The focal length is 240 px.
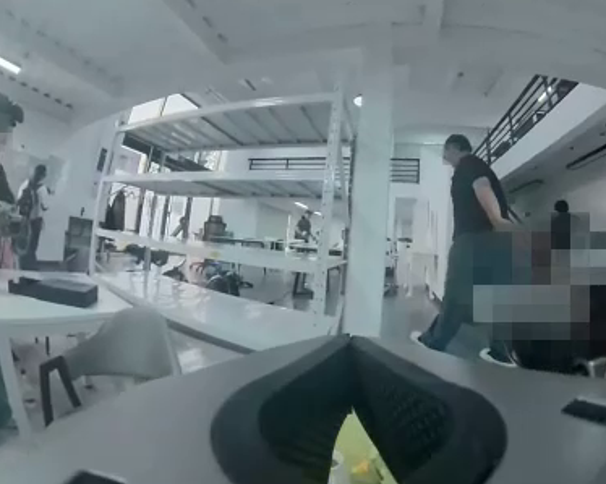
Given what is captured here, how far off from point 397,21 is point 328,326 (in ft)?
7.740

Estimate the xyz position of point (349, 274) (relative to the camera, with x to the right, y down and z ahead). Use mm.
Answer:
(285, 208, 1522)

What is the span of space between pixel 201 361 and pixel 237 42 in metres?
2.825

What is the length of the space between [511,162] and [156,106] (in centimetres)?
807.2

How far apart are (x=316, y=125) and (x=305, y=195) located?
496 millimetres

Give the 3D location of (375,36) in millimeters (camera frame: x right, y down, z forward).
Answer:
(507, -1629, 1471)

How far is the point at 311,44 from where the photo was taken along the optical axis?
1685 millimetres

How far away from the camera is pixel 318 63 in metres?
1.803

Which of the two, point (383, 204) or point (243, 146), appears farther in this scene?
point (243, 146)

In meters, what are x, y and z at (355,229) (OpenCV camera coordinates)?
(0.328, -0.079, 1.508)

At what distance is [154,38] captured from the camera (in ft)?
6.171

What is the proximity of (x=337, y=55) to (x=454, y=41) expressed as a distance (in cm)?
98.7

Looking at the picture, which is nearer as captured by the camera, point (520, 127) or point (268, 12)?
point (268, 12)

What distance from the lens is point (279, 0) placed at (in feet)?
4.600

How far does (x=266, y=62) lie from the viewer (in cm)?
189.3

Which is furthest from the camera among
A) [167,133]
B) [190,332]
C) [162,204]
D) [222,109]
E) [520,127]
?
[162,204]

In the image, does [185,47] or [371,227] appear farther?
[185,47]

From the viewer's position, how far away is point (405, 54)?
148.9 cm

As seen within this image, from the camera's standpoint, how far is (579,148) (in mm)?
2219

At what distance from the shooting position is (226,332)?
4.165 feet

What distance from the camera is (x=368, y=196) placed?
1478mm

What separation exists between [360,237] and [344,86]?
88.5 cm

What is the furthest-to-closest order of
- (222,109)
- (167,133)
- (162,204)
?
1. (162,204)
2. (167,133)
3. (222,109)
